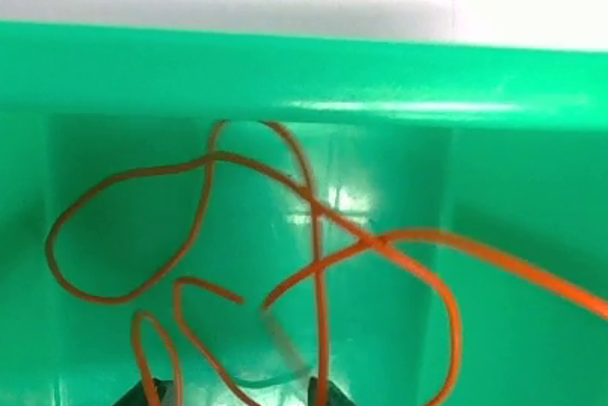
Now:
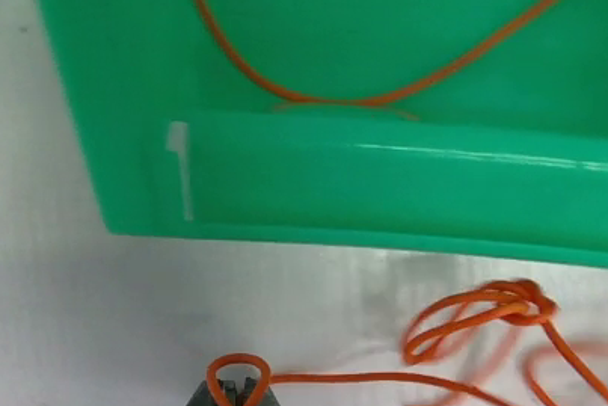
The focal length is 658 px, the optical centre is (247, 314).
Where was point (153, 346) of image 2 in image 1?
out of view
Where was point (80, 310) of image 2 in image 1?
out of view
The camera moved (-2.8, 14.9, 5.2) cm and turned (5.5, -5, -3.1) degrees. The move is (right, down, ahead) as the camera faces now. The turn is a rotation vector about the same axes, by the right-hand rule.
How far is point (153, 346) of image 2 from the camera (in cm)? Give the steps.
Match in image 1: out of view, so can't triangulate
Depth by eye ≈ 15.0 cm
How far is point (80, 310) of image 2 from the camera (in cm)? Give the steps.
Match in image 1: out of view, so can't triangulate
Depth by eye ≈ 14.8 cm
